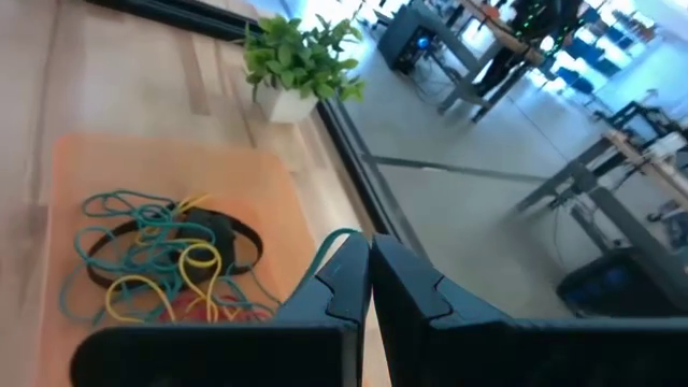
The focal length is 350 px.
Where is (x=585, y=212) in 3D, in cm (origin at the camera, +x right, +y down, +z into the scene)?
(194.0, 16.7, 277.2)

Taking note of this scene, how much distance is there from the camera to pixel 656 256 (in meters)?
2.095

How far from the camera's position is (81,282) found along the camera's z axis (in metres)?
0.258

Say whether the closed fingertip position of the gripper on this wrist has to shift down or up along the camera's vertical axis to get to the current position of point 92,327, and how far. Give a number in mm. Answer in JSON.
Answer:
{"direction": "down", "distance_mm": 77}

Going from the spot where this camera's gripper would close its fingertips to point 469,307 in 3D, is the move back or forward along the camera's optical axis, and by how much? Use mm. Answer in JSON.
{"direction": "back", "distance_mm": 46}

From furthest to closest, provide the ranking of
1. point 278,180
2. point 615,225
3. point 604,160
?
point 604,160
point 615,225
point 278,180

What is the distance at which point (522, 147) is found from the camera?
401.4 centimetres

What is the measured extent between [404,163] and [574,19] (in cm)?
238.0

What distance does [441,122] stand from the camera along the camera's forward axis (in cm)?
330.2

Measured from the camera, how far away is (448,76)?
3550 mm

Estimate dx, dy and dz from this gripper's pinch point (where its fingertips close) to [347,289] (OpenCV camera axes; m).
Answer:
(-0.009, 0.001, -0.039)

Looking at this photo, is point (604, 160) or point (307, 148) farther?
point (604, 160)

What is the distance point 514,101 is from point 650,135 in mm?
2089

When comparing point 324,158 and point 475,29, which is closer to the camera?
point 324,158

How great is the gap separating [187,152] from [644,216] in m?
3.132

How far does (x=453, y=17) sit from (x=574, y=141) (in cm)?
206.5

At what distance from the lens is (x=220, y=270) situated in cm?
30.1

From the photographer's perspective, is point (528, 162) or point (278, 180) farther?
point (528, 162)

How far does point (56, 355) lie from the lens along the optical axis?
0.225 meters

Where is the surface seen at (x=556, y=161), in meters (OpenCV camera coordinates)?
(2.590, -0.358, 4.212)

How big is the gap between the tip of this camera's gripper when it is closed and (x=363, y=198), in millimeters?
379

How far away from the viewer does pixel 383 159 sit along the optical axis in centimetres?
234.5

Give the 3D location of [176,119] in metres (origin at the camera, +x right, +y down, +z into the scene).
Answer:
(-0.196, -0.085, 0.413)

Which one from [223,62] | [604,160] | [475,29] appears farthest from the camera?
[475,29]

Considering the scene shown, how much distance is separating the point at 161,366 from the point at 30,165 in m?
0.362

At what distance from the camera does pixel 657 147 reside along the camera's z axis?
227.0 centimetres

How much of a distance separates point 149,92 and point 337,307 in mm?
448
